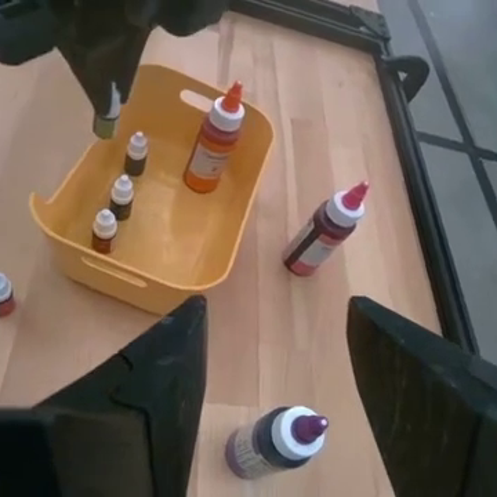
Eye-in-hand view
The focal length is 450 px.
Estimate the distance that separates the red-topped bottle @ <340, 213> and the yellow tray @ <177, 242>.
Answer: Approx. 14.2 centimeters
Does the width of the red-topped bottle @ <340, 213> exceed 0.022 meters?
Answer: Yes
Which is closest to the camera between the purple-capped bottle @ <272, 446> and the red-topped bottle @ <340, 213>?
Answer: The purple-capped bottle
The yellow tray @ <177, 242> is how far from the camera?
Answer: Approx. 39.9 centimeters
